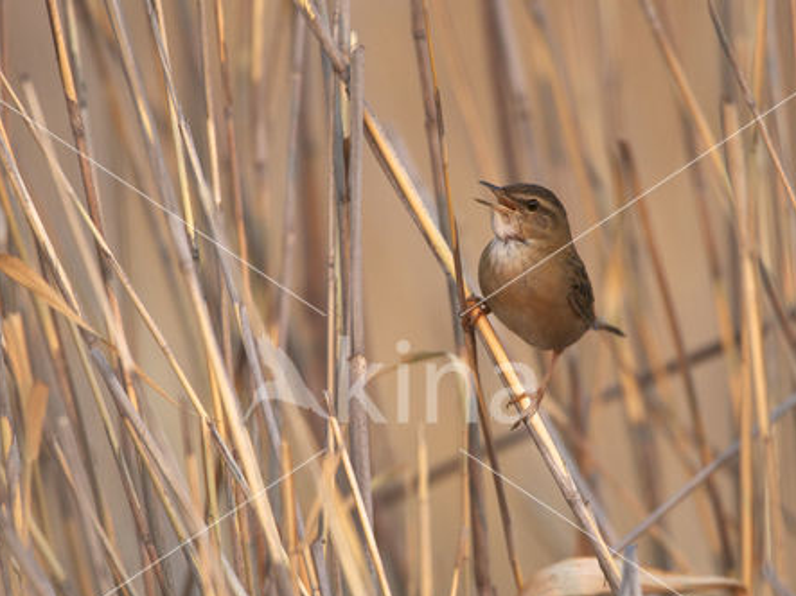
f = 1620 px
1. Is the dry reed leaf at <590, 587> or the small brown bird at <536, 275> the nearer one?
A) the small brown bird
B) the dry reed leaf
B
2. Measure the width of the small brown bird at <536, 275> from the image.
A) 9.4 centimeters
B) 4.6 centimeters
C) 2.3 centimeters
B
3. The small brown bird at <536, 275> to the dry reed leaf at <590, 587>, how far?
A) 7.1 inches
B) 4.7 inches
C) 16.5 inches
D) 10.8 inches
A
